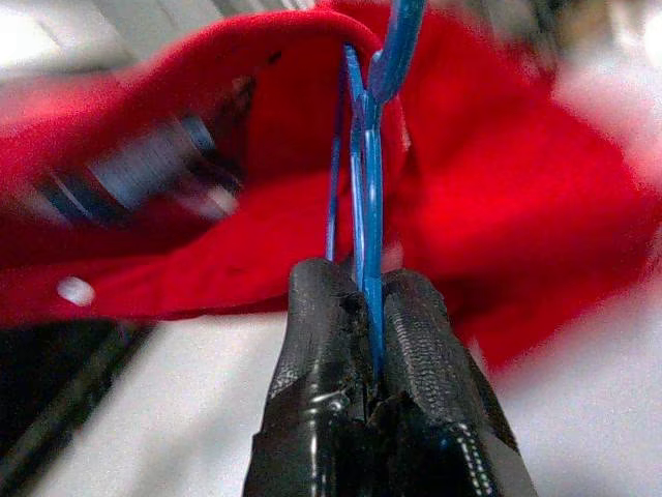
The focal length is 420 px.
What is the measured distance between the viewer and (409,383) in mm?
60

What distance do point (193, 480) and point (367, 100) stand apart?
0.447m

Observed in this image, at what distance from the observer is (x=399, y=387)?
0.061m

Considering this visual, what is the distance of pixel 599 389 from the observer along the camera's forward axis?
21.5 cm

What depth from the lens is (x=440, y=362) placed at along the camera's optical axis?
0.204 ft

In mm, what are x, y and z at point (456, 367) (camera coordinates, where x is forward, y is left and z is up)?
(63, -19, -18)

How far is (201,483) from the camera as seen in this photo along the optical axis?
40.4 centimetres

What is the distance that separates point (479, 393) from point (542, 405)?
202 millimetres

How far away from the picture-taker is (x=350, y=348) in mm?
65

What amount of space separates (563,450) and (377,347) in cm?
19.4

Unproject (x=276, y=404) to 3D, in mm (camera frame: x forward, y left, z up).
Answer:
(60, 8, -23)

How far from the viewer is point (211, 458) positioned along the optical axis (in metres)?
0.427

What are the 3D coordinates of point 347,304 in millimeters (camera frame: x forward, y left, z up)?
(72, -3, -10)

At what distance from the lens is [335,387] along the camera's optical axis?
0.193 ft

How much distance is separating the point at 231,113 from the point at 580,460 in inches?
9.16

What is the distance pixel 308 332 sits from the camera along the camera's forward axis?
0.219ft
